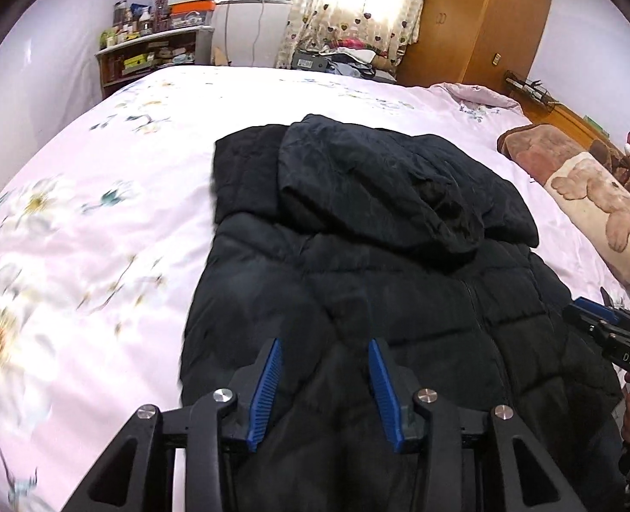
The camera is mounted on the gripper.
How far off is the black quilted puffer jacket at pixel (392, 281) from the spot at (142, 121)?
51.3 cm
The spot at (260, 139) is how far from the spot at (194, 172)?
10.9 cm
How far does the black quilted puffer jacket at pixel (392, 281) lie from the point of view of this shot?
21.4 cm
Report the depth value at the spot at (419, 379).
16.5 cm
